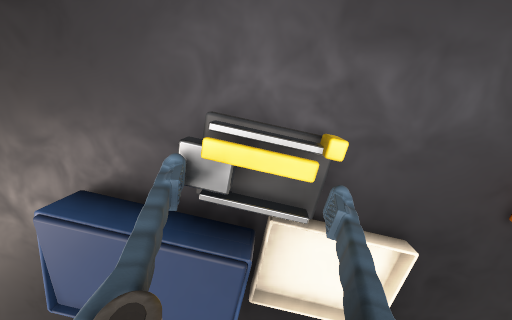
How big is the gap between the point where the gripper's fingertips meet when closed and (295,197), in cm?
5.2

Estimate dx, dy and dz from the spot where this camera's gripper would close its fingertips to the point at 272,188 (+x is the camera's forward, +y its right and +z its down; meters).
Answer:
(0.028, 0.016, 0.007)

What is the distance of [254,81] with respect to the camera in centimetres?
19.0

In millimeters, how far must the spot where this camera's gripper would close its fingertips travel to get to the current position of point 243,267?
81

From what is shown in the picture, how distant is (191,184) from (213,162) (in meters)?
0.03

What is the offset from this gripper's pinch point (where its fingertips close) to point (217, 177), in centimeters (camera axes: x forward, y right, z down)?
(-0.4, -3.5, -0.7)

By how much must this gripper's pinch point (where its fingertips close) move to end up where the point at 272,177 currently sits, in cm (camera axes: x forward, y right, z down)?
(2.4, 1.6, -0.4)

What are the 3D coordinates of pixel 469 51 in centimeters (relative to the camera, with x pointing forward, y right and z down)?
(17.0, 18.4, -9.4)

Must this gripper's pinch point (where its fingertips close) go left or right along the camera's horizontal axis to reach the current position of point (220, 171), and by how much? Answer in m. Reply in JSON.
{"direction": "left", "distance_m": 0.032}

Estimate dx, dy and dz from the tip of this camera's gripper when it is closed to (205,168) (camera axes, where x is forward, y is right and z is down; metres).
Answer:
(-0.005, -0.045, -0.015)

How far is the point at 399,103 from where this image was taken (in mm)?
186

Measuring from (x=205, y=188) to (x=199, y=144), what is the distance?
0.130 ft

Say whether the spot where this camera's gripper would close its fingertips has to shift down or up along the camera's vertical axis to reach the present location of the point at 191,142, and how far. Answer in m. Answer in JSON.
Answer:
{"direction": "up", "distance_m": 0.037}

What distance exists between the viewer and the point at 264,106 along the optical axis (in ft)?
0.64

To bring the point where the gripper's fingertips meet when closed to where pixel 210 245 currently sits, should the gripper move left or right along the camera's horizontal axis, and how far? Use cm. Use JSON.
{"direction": "left", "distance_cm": 4.6}

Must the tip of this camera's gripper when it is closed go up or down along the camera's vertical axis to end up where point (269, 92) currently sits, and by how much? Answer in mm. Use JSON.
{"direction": "up", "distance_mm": 88}

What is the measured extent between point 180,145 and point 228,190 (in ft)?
0.18

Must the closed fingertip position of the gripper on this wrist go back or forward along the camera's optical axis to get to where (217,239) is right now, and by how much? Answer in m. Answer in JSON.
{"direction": "forward", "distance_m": 0.031}

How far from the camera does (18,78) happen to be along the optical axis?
207 millimetres

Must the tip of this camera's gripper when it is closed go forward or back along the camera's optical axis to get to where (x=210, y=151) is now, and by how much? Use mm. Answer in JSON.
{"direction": "back", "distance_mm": 18}
